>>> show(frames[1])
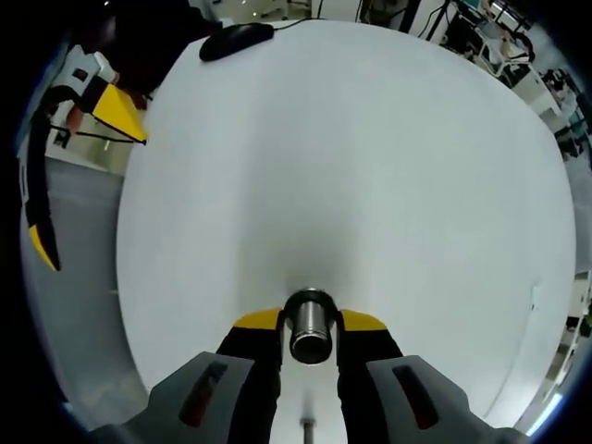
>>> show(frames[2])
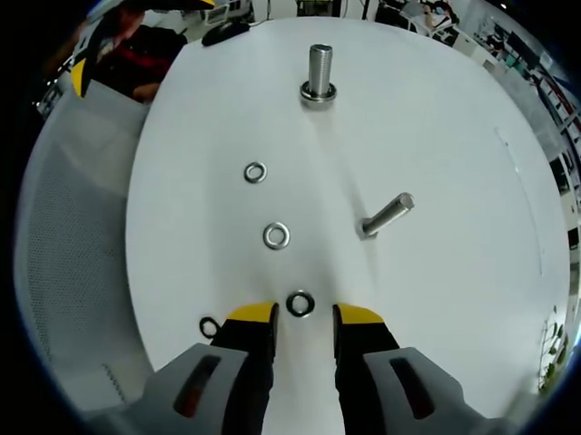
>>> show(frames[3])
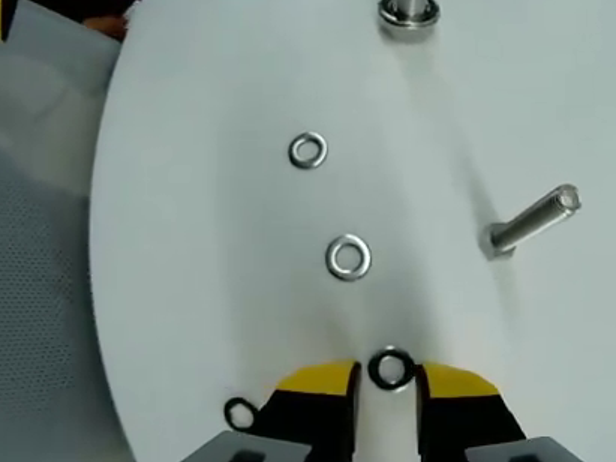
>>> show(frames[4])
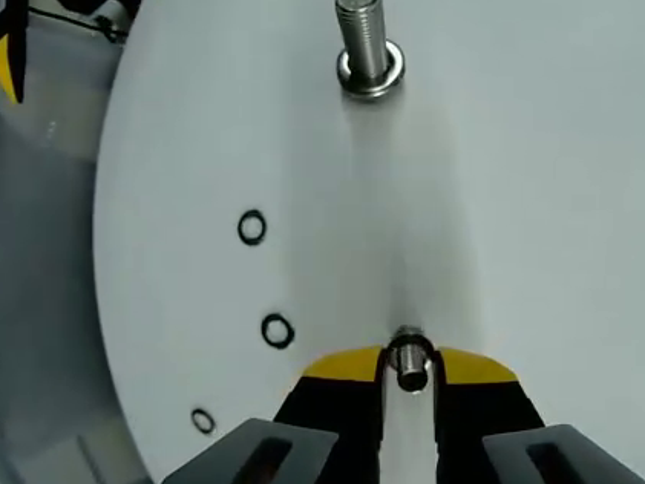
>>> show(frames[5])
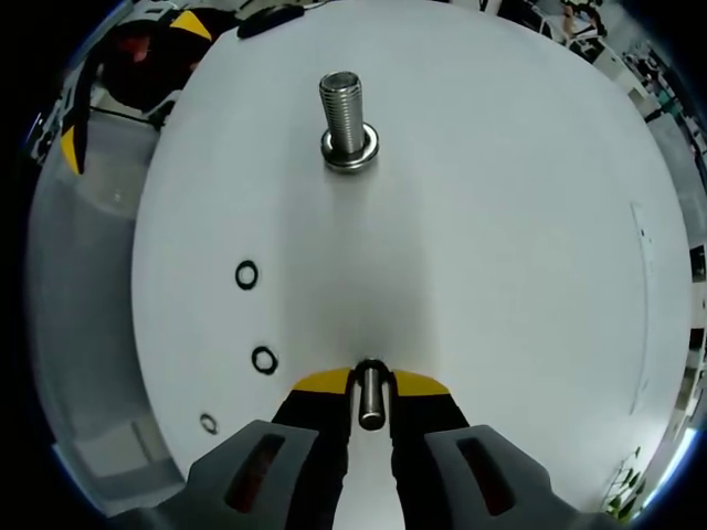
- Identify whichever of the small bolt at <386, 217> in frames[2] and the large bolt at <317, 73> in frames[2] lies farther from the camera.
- the large bolt
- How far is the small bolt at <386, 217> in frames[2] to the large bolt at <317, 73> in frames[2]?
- 13.1 cm
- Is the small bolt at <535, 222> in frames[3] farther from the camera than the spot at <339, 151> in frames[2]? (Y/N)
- N
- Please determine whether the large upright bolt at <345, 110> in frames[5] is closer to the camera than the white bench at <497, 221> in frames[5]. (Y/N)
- Y
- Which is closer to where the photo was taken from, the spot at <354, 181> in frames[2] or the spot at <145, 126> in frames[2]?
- the spot at <354, 181> in frames[2]
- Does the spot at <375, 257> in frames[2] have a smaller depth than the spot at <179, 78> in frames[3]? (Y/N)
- Y
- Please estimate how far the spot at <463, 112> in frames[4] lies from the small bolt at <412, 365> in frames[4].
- 12.8 cm
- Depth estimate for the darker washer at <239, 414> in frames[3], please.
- 12.6 cm
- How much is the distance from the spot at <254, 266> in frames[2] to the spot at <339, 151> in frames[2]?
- 11.4 cm
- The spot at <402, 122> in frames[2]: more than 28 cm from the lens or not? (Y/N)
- N
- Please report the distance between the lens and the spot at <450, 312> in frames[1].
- 13.0 cm
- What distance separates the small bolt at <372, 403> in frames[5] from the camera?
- 8.8 cm
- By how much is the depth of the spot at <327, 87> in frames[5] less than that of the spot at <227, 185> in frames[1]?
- 7.2 cm
